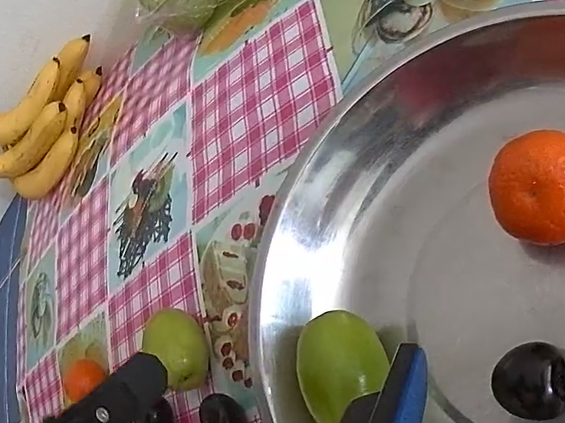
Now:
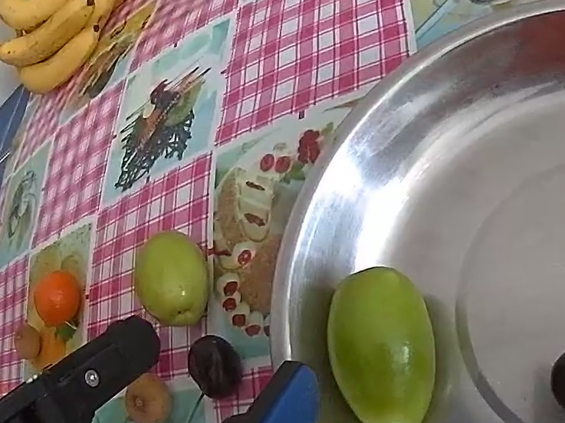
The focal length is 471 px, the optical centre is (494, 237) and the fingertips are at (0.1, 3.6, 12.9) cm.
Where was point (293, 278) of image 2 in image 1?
[263, 332]
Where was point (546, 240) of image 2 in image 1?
[476, 259]
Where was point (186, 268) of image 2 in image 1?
[184, 338]
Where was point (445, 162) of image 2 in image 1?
[378, 203]
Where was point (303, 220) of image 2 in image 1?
[263, 280]
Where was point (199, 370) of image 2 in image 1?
out of view
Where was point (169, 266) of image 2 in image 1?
[169, 338]
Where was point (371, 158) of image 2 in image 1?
[312, 213]
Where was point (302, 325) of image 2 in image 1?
[277, 370]
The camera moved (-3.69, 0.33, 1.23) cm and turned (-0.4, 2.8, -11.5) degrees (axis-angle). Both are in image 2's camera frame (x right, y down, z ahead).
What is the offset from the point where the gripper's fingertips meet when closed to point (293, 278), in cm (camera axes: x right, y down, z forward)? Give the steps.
Same point in image 1: (263, 332)
Lens distortion: too large to triangulate
Depth ≈ 15.4 cm
Right of the camera ≈ -7.0 cm
Down from the camera ≈ 1.4 cm
Offset = (right, down, depth) - fingertips = (-7.0, 1.4, 15.4) - (0.1, 3.6, 12.9) = (-7.1, -2.2, 2.5) cm
If I closed now, would that point be between the fingertips? no
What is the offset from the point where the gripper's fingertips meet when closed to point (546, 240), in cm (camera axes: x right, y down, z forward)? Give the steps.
Same point in image 1: (476, 259)
Lens distortion: small
With the camera's turn undone = (476, 259) rotated by (0.4, -2.8, 11.5) degrees = (449, 249)
Disparity in x = 449 - 546 = -97 px
Pixels from centre = 449 - 494 = -45 px
Depth = (focal length · move right - pixels from centre · move ahead) / disparity = (471 · (-3.69) - (-45) · 1.23) / (-97) = (-1737.99 - (-55.35)) / (-97) = -1682.64 / (-97) = 17.3 cm
Right of the camera = (x - centre x) · depth / focal length = (546 - 494) · 17.3 / 471 = 1.9 cm
Down from the camera = (y - centre y) · depth / focal length = (240 - 237) · 17.3 / 471 = 0.1 cm
Offset = (right, down, depth) - fingertips = (1.9, 0.1, 17.3) - (0.1, 3.6, 12.9) = (1.8, -3.5, 4.4) cm
If I closed now, would that point be between the fingertips? no
